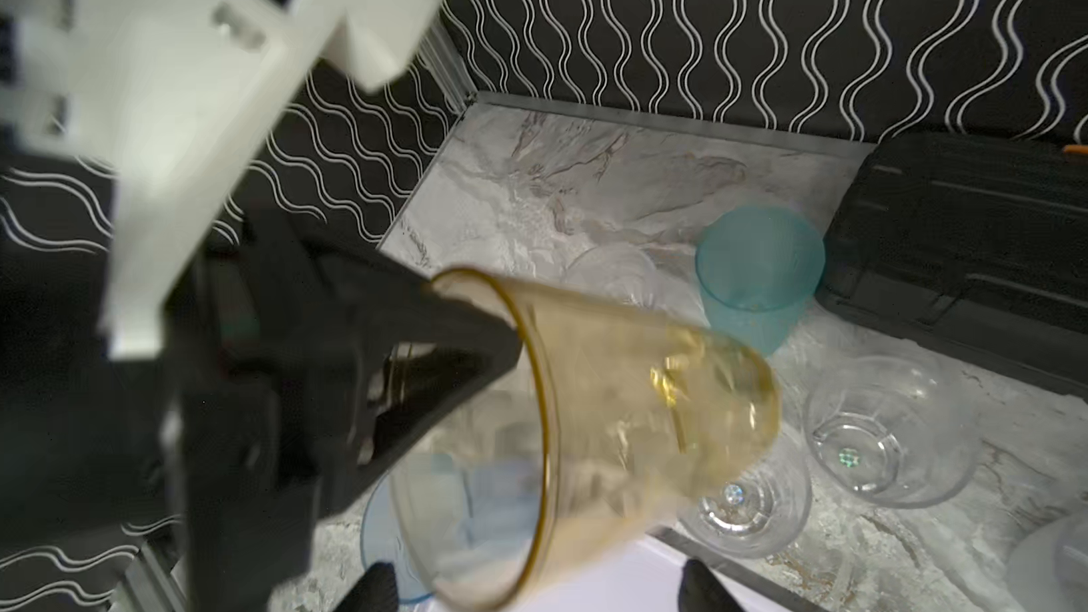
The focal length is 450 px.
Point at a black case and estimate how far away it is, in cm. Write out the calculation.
Location: (1019, 253)
Edge pixels: (1006, 374), (1038, 143)
Apparent size = √((1038 - 1006)² + (374 - 143)²) = 233 px
Physical size ≈ 15.5 cm
Distance from the camera = focal length · physical size / apparent size = 450 · 15.5 / 233 = 29.9 cm
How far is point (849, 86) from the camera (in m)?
0.438
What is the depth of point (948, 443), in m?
0.321
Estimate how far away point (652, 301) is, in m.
0.446
